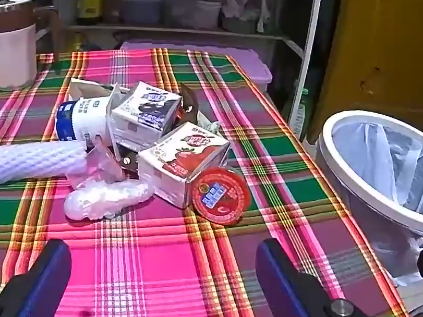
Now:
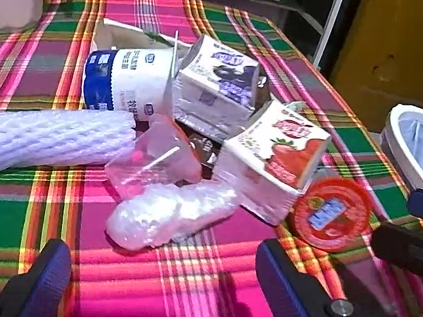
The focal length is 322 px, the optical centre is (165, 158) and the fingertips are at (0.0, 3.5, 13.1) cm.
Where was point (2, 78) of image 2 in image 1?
[7, 125]
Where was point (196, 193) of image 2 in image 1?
[118, 186]
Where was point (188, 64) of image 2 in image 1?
[119, 105]
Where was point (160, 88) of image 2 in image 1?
[103, 124]
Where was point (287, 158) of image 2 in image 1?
[185, 160]
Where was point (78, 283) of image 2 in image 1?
[45, 241]
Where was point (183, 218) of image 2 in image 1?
[107, 201]
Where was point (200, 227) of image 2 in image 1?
[122, 207]
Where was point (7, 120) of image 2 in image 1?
[7, 150]
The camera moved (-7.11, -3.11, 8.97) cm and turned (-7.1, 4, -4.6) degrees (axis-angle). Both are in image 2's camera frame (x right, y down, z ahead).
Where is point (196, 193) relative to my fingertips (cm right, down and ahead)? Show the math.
Match in image 1: (118, 186)
Lens distortion: small
With the camera's turn undone = (118, 186) rotated by (7.1, -4, 4.6) degrees = (94, 141)
Parallax in x = 94 - 196 = -102 px
Pixels from centre = 94 - 165 = -71 px
Depth = (focal length * move right - pixels from centre * move ahead) / parallax = (322 * (-7.11) - (-71) * 8.97) / (-102) = (-2289.42 - (-636.87)) / (-102) = -1652.55 / (-102) = 16.2 cm
Right of the camera = (x - centre x) * depth / focal length = (196 - 165) * 16.2 / 322 = 1.6 cm
Down from the camera = (y - centre y) * depth / focal length = (193 - 158) * 16.2 / 322 = 1.8 cm
Offset = (right, down, depth) - fingertips = (1.6, 1.8, 16.2) - (0.0, 3.5, 13.1) = (1.6, -1.7, 3.1) cm
Between the fingers? no
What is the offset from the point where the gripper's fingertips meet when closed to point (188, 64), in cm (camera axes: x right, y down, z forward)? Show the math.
Match in image 1: (119, 105)
Lens distortion: small
With the camera's turn undone = (119, 105) rotated by (7.1, -4, 4.6) degrees = (100, 57)
Parallax in x = 100 - 188 = -88 px
Pixels from centre = 100 - 165 = -65 px
Depth = (focal length * move right - pixels from centre * move ahead) / parallax = (322 * (-7.11) - (-65) * 8.97) / (-88) = (-2289.42 - (-583.05)) / (-88) = -1706.37 / (-88) = 19.4 cm
Right of the camera ~ 1.4 cm
Down from the camera ~ -5.9 cm
Offset = (right, down, depth) - fingertips = (1.4, -5.9, 19.4) - (0.0, 3.5, 13.1) = (1.4, -9.4, 6.3) cm
Between the fingers? no
